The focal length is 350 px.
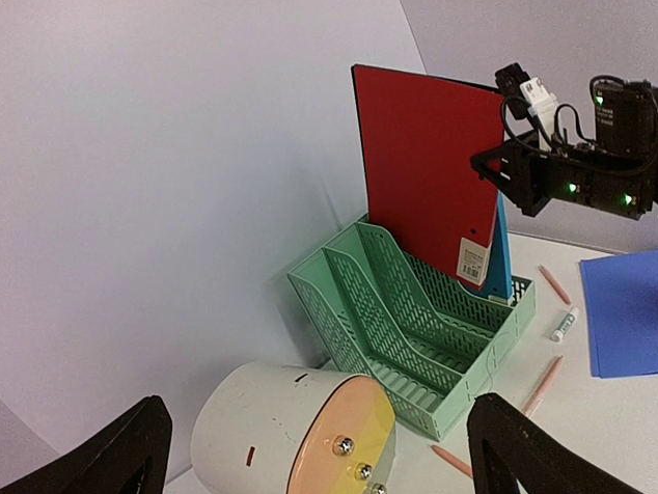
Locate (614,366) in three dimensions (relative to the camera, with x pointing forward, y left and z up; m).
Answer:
(0.438, -0.483, -0.203)

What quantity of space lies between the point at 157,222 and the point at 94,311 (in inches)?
7.13

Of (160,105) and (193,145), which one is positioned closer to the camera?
(160,105)

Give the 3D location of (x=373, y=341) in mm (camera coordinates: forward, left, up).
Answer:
(678, -87, -187)

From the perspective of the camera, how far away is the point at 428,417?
466mm

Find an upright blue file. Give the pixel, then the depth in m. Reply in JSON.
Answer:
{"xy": [500, 257], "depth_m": 0.527}

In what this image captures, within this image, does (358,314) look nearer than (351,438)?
No

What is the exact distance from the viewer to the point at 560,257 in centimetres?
71.2

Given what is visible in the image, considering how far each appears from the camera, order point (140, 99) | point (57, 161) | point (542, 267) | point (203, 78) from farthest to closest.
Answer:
point (542, 267) → point (203, 78) → point (140, 99) → point (57, 161)

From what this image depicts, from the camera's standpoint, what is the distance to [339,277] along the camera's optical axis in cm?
61.8

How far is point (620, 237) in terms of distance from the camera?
25.08 inches

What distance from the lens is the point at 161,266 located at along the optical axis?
53.4 cm

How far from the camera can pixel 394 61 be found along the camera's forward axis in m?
0.752

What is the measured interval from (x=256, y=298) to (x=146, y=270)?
0.214m

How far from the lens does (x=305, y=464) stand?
299mm

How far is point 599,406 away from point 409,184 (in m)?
0.473

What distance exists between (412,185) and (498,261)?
192 millimetres

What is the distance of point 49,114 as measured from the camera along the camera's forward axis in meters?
0.382
